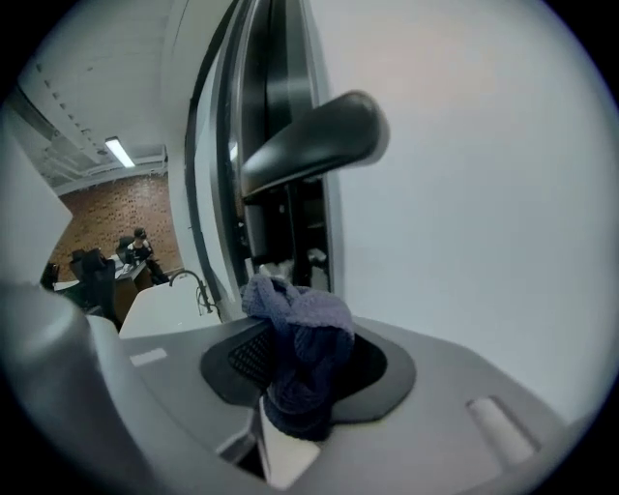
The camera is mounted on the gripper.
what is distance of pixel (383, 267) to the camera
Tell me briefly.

In this image, the depth of pixel (383, 267) is roughly 109 millimeters.

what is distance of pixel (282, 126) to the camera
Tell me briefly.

In this image, the depth of pixel (282, 126) is roughly 130 millimeters.

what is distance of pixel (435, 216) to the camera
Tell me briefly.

In this image, the depth of pixel (435, 216) is roughly 75 millimeters.

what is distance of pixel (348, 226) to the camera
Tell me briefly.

In this image, the depth of pixel (348, 226) is roughly 123 millimeters.

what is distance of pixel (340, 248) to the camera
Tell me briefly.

In this image, the depth of pixel (340, 248) is roughly 132 millimeters.

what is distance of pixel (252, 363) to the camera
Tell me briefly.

In this image, the depth of pixel (252, 363) is roughly 66 millimeters.

